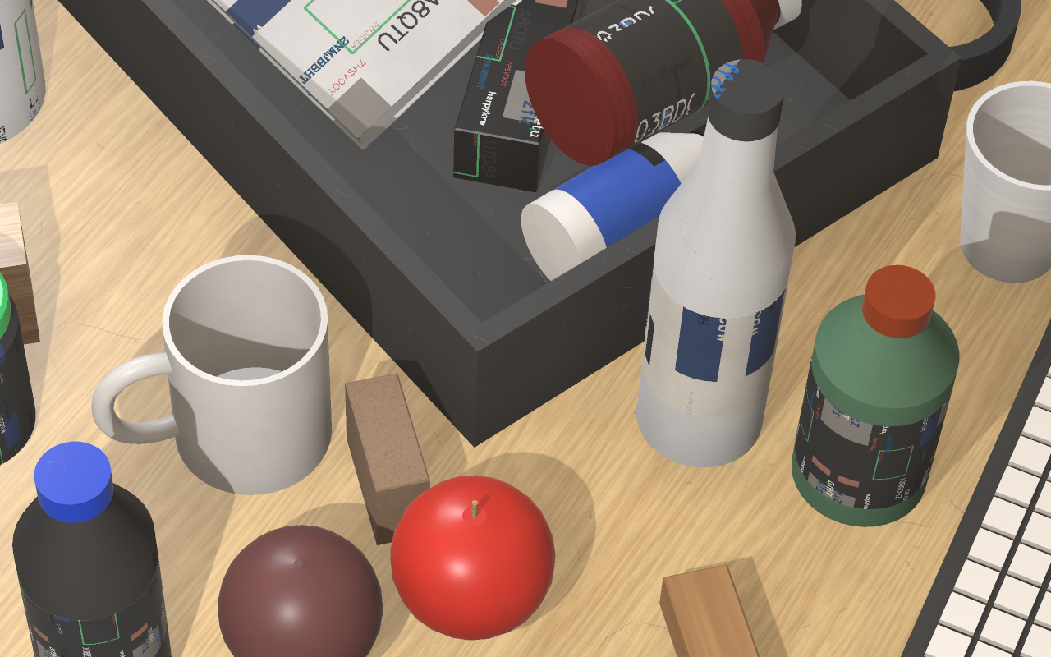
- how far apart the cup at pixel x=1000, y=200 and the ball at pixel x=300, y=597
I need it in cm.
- 39 centimetres.
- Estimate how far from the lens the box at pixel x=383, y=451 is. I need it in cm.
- 123 centimetres.
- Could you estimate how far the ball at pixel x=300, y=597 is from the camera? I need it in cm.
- 115 centimetres.
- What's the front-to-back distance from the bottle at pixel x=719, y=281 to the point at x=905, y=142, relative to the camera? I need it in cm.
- 20 centimetres.
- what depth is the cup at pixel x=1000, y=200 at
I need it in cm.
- 130 centimetres.
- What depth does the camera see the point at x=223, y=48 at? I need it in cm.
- 143 centimetres.
